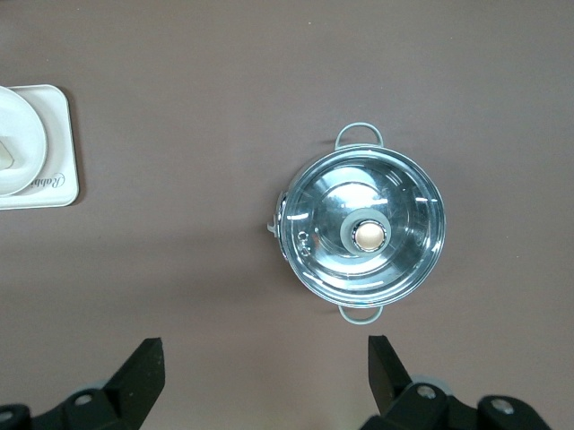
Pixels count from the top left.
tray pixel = [56, 170]
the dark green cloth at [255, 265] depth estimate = not found
